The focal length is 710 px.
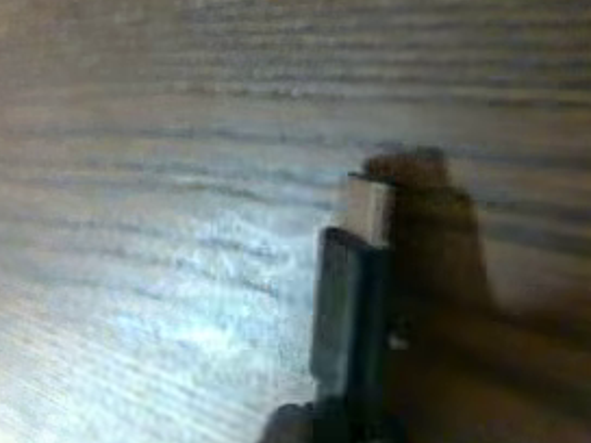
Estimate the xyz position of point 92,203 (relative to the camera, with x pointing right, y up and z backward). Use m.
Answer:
(-0.035, 0.003, -0.123)

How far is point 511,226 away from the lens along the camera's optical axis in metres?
0.07

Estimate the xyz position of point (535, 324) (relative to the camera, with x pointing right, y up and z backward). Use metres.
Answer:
(0.026, -0.011, -0.076)

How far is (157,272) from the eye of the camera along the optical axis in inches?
4.64

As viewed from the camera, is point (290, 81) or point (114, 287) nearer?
point (290, 81)

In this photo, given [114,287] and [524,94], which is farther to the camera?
[114,287]

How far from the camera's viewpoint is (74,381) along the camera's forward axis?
150 millimetres

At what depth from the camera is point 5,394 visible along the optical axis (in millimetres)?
175

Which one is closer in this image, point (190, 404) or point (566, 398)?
point (566, 398)

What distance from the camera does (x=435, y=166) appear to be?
7.7 cm

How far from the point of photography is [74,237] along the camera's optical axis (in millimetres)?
131

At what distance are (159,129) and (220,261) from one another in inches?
0.85

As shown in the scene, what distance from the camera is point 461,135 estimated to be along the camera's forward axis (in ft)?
0.24

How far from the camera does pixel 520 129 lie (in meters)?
0.07

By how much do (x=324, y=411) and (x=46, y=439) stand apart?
10.6cm

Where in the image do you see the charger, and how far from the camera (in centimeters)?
[348, 315], 8.4 centimeters
